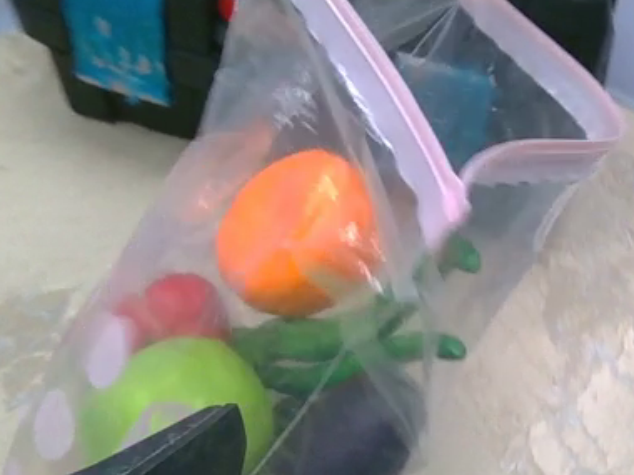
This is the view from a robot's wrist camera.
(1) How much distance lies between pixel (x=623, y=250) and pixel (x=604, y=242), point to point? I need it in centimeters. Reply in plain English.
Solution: That's roughly 1.7 cm.
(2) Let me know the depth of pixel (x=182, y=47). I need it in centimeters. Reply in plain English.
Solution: Maybe 51.4 cm.
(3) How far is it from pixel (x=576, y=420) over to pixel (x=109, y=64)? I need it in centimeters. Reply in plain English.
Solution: 39.7 cm or so.
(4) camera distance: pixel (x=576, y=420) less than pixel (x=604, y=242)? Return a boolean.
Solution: true
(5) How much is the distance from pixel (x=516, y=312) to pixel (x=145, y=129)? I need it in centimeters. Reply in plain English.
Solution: Estimated: 33.3 cm.
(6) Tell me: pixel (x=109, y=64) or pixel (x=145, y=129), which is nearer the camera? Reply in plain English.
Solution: Looks like pixel (x=109, y=64).
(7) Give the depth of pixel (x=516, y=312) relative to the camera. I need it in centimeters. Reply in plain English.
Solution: The depth is 50.6 cm.
